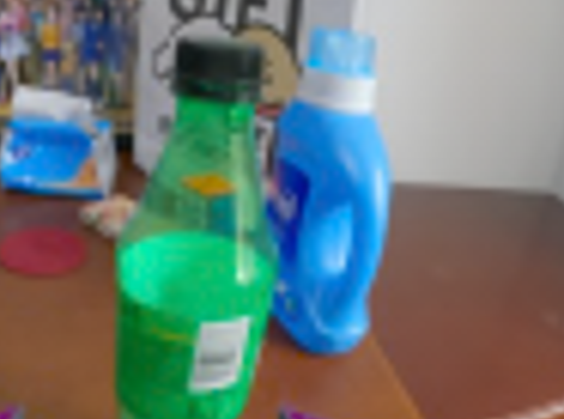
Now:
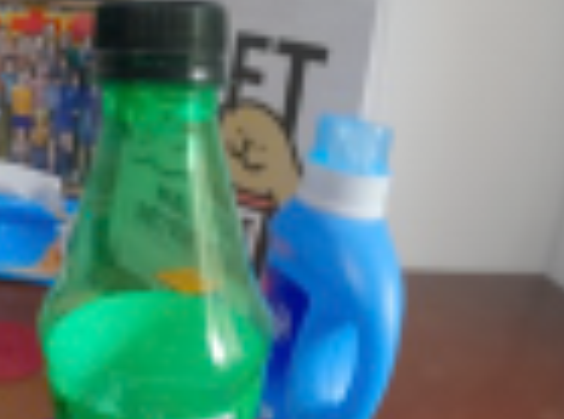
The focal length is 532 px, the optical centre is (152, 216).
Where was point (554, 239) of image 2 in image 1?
[561, 161]
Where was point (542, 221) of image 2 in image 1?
[549, 142]
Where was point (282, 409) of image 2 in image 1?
[293, 282]
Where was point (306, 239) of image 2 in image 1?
[307, 133]
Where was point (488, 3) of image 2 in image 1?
out of view
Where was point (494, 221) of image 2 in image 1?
[500, 140]
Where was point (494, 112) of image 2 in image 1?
[495, 36]
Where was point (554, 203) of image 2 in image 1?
[560, 125]
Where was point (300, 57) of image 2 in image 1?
out of view
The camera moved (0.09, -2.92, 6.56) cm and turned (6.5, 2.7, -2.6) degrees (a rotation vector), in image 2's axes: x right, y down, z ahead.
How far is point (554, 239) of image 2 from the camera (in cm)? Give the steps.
Same point in image 1: (561, 161)
Lens distortion: too large to triangulate
Depth ~ 98.5 cm
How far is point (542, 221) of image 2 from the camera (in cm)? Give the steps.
Same point in image 1: (549, 142)
Lens distortion: too large to triangulate
Depth ~ 96.2 cm
